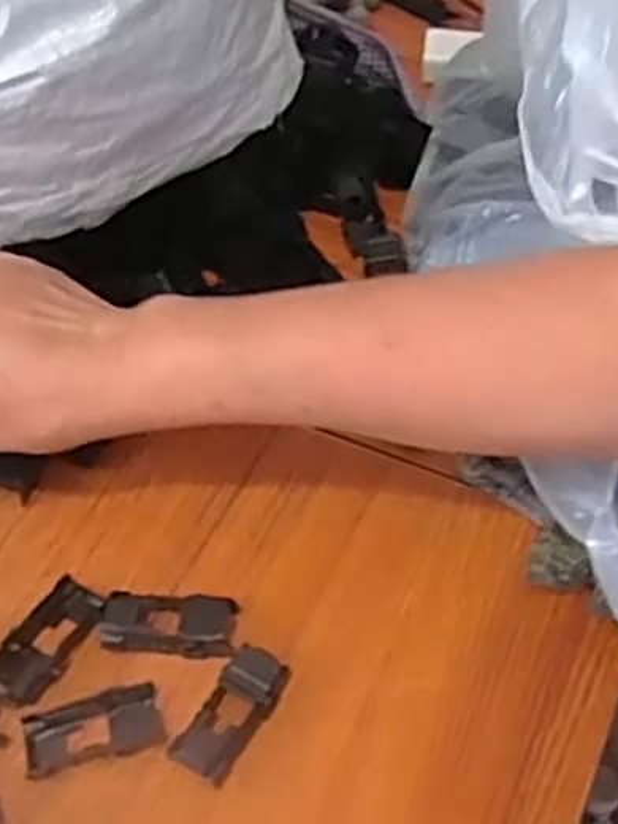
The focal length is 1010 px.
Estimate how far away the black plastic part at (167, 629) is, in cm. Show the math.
Opposite edges: (101, 616), (236, 629)
Real size ≈ 5.6 cm
Size in the image = √((236 - 101)² + (629 - 616)²) = 136 px
Depth = focal length × real size / size in the image = 1010 × 5.6 / 136 = 41.6 cm
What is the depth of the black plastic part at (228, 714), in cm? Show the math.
Opposite edges: (271, 653), (191, 770)
Real size ≈ 5.5 cm
Size in the image = √((271 - 191)² + (770 - 653)²) = 142 px
Depth = focal length × real size / size in the image = 1010 × 5.5 / 142 = 39.1 cm
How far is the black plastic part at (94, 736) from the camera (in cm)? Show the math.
Opposite edges: (25, 747), (160, 712)
Real size ≈ 5.4 cm
Size in the image = √((160 - 25)² + (747 - 712)²) = 139 px
Depth = focal length × real size / size in the image = 1010 × 5.4 / 139 = 39.2 cm
